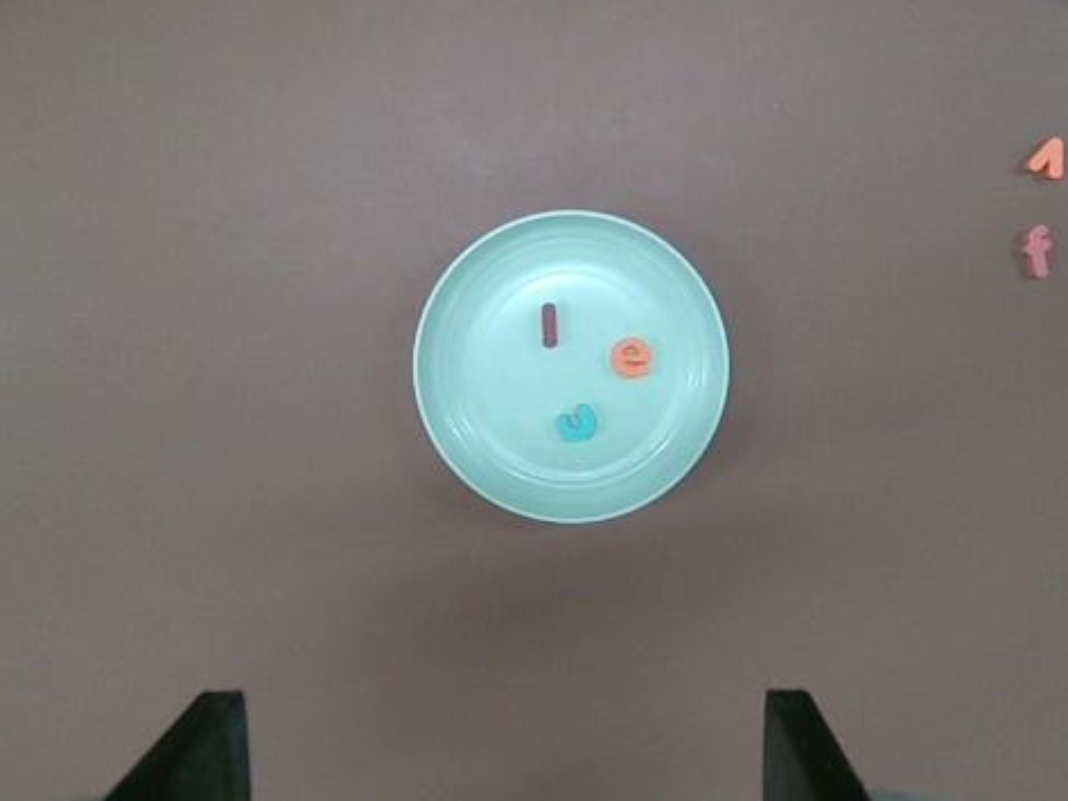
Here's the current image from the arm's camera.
what is distance of the green plate at x=570, y=355 to the camera
In inches, please.
Approximately 22.2 inches.
Measure the width of the green plate at x=570, y=355 from the image. In inches, please.
Approximately 7.8 inches.
